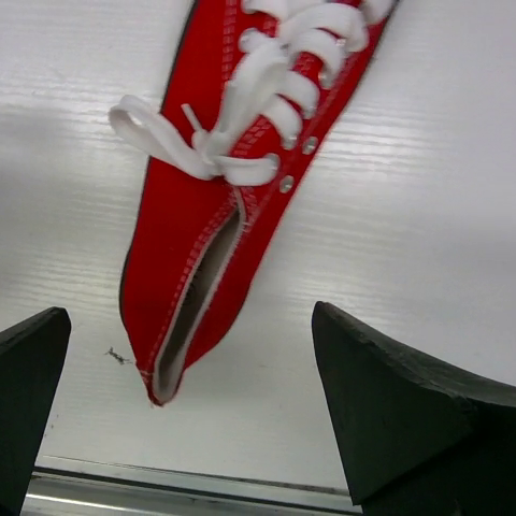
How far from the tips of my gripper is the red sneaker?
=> 88 millimeters
